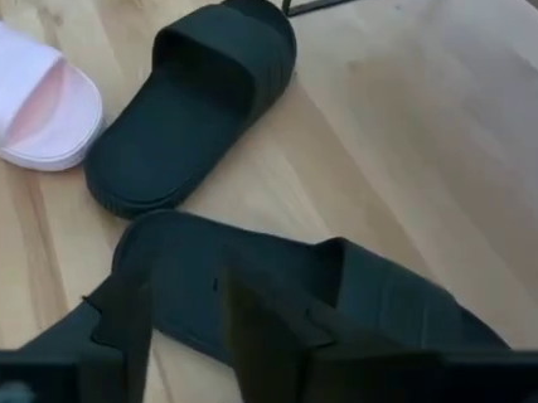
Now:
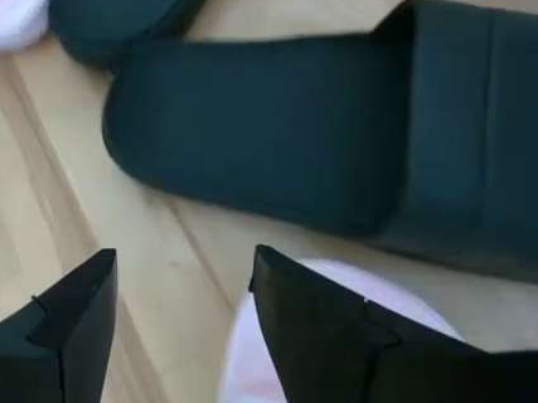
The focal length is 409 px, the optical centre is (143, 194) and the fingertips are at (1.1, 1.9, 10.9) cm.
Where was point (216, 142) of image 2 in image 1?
[196, 298]
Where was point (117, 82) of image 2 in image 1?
[133, 230]
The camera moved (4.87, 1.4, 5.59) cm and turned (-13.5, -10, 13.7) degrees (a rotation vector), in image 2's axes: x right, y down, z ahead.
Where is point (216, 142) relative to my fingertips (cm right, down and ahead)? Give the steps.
In image 1: (196, 298)
Lens distortion: small
Without the rotation = (196, 298) rotated by (13.5, 10, -13.7) degrees = (280, 178)
Parallax in x = 280 - 216 = 64 px
Pixels from centre = 280 - 143 = 137 px
Depth = (focal length * move right - pixels from centre * move ahead) / parallax = (409 * 4.87 - 137 * 5.59) / 64 = (1991.83 - 765.83) / 64 = 1226 / 64 = 19.2 cm
Right of the camera = (x - centre x) * depth / focal length = (216 - 143) * 19.2 / 409 = 3.4 cm
Down from the camera = (y - centre y) * depth / focal length = (142 - 194) * 19.2 / 409 = -2.4 cm
Offset = (right, down, depth) - fingertips = (3.4, -2.4, 19.2) - (1.1, 1.9, 10.9) = (2.3, -4.3, 8.3) cm
Between the fingers? no
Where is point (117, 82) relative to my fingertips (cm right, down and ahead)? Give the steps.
In image 1: (133, 230)
Lens distortion: small
Without the rotation = (133, 230) rotated by (13.5, 10, -13.7) degrees = (202, 126)
Parallax in x = 202 - 117 = 85 px
Pixels from centre = 202 - 143 = 59 px
Depth = (focal length * move right - pixels from centre * move ahead) / parallax = (409 * 4.87 - 59 * 5.59) / 85 = (1991.83 - 329.81) / 85 = 1662.02 / 85 = 19.6 cm
Right of the camera = (x - centre x) * depth / focal length = (117 - 143) * 19.6 / 409 = -1.2 cm
Down from the camera = (y - centre y) * depth / focal length = (82 - 194) * 19.6 / 409 = -5.4 cm
Offset = (right, down, depth) - fingertips = (-1.2, -5.4, 19.6) - (1.1, 1.9, 10.9) = (-2.3, -7.3, 8.7) cm
Between the fingers? no
